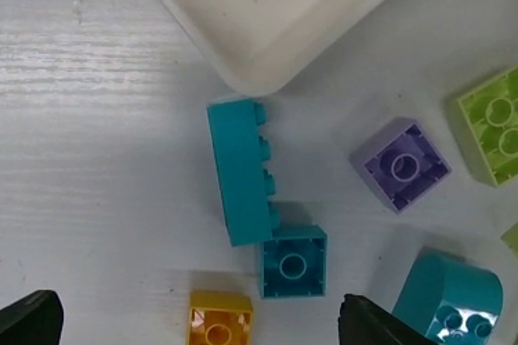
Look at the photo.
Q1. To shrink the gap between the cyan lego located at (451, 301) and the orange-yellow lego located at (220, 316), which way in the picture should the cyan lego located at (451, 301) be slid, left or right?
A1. Left.

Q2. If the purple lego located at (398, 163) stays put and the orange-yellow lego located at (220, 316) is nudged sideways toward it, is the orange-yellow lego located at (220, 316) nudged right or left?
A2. Right.

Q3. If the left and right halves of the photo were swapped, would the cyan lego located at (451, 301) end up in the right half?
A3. No.

